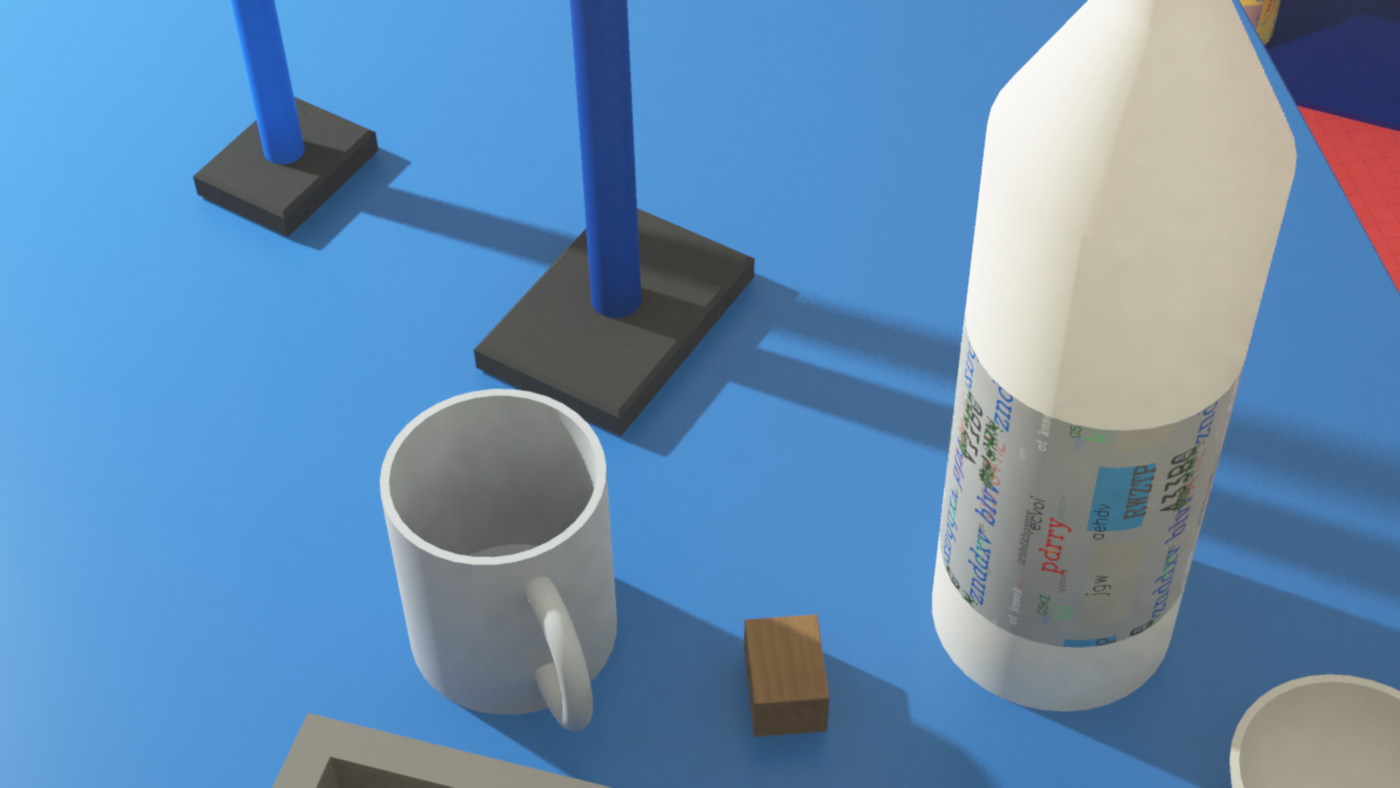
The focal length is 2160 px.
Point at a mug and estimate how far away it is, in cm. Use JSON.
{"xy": [497, 506], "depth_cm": 79.6}
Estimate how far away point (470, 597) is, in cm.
71.7
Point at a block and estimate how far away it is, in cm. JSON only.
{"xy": [786, 675], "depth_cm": 75.3}
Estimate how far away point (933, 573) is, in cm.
80.8
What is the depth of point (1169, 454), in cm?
66.4
